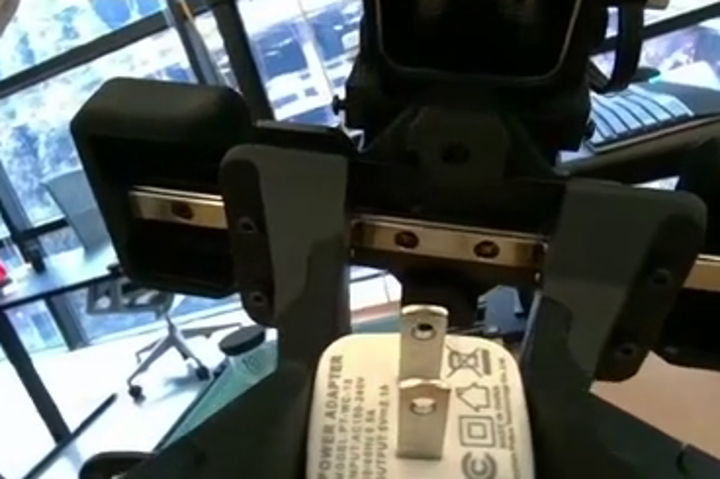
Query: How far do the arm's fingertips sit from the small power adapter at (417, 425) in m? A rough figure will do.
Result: 0.02 m
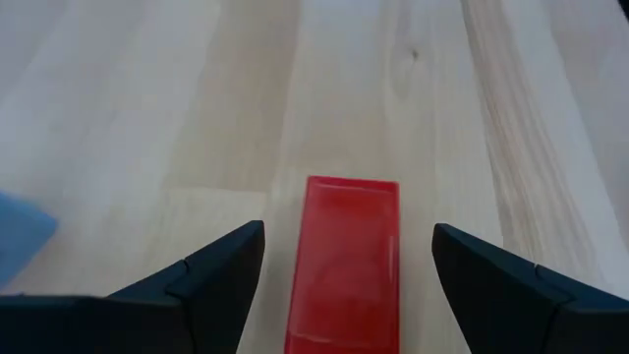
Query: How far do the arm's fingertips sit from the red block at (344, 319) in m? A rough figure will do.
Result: 0.03 m
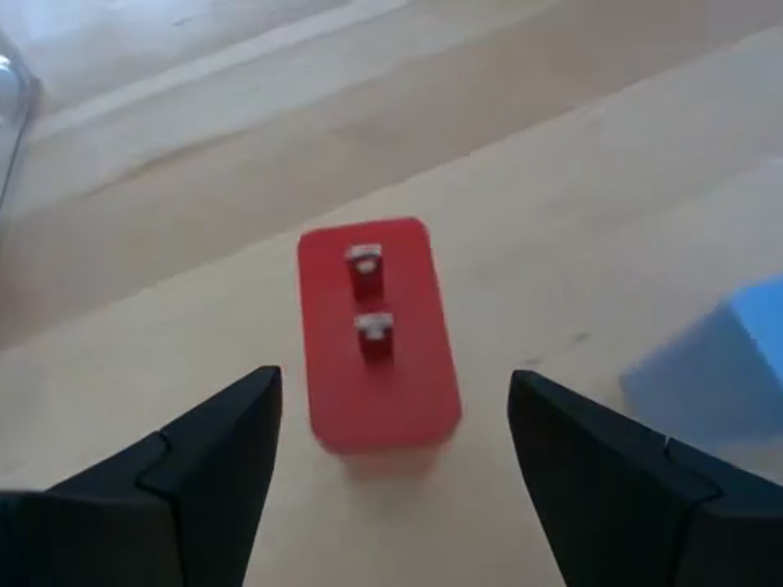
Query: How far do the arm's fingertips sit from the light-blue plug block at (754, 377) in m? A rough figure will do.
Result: 0.07 m
